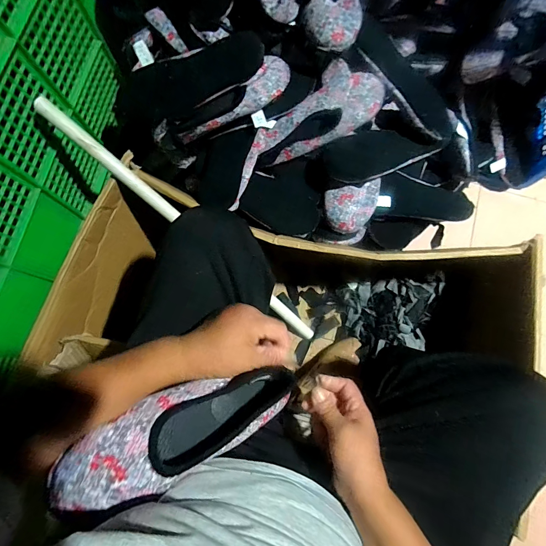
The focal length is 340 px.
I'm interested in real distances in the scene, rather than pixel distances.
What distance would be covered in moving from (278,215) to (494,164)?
0.56 meters

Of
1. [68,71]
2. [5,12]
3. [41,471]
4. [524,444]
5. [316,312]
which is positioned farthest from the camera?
[316,312]

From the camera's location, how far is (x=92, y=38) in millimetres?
620

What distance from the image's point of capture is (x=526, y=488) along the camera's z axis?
0.39 m

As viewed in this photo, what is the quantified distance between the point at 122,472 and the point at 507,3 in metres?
0.91

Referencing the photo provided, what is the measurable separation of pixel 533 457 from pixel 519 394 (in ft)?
0.23

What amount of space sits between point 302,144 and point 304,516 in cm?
55.6

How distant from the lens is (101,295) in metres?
0.64

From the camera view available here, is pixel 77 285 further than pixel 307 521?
Yes

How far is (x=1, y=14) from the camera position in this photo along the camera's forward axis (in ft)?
1.47

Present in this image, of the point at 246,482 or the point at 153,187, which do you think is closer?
the point at 246,482

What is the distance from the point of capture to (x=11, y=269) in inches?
21.71

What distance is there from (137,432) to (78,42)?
2.145ft

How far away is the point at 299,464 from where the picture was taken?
404 mm

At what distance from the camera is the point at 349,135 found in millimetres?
615

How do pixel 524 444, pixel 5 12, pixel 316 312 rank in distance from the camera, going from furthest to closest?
pixel 316 312
pixel 5 12
pixel 524 444

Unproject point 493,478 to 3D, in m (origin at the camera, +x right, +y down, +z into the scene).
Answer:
(0.267, 0.249, 0.408)

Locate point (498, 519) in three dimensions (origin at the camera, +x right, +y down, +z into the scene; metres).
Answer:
(0.261, 0.285, 0.390)

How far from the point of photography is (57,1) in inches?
20.86

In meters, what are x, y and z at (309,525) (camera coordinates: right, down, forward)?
(0.035, 0.240, 0.322)

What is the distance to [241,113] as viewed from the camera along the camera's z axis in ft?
1.88

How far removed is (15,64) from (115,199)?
22.3 centimetres

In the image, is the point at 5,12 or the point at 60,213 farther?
the point at 60,213
